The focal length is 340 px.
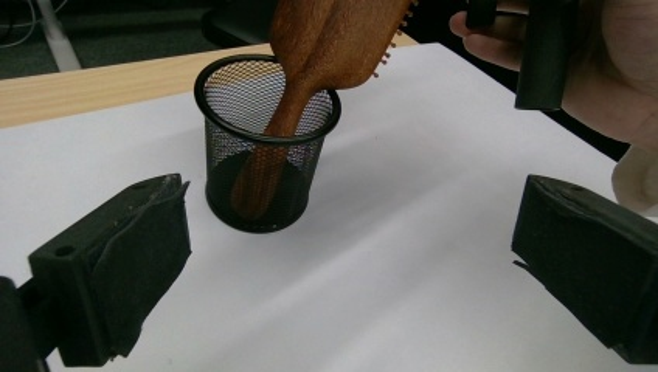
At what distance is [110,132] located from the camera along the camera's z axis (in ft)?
0.933

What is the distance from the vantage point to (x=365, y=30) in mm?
204

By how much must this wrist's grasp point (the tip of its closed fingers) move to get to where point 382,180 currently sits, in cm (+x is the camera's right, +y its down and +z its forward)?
(4.1, -0.7, 21.2)

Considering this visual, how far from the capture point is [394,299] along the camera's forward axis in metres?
0.246

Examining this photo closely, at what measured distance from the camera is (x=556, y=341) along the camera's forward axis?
25.4 cm

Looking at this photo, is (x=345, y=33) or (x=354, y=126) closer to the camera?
(x=345, y=33)

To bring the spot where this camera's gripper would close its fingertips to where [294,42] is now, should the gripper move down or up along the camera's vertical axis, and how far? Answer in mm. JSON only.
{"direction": "up", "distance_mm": 92}

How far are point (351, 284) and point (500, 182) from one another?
22.2 centimetres

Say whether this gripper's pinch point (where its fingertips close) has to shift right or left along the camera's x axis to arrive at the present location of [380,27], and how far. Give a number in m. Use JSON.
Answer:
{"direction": "right", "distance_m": 0.022}

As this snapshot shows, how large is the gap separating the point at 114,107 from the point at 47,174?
0.286 feet

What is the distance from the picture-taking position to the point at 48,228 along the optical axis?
219 mm

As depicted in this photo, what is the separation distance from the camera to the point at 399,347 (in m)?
0.224

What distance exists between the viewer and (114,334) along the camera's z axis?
0.063 meters

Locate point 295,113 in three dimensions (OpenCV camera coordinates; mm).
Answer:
(-22, -47, 218)

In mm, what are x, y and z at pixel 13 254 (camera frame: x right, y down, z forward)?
(-193, 42, 204)

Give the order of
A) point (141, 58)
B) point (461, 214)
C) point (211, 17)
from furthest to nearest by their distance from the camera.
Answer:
point (141, 58), point (211, 17), point (461, 214)

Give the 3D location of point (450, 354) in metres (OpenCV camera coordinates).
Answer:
(0.083, 0.115, 0.229)

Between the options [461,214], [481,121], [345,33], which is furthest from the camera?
[481,121]

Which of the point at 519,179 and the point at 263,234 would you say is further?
the point at 519,179

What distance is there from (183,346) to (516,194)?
0.339m

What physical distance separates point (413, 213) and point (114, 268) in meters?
0.271

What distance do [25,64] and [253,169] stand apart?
152.3 cm

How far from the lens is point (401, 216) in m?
0.300

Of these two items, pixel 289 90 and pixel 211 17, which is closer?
pixel 289 90

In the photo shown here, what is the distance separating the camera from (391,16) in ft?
0.666

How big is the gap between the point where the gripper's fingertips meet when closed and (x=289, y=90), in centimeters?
12.8

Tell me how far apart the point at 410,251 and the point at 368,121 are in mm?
165
